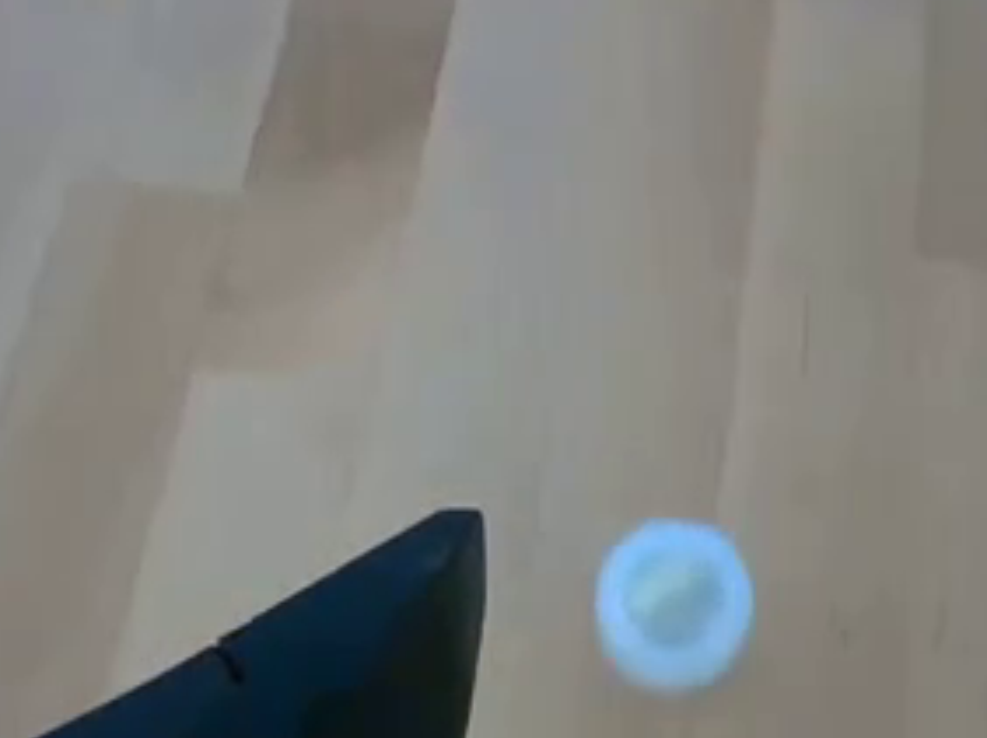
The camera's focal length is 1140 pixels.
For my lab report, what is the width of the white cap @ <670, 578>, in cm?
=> Approx. 3.0 centimetres.
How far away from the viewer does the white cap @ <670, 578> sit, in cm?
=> Approx. 22.5 centimetres.
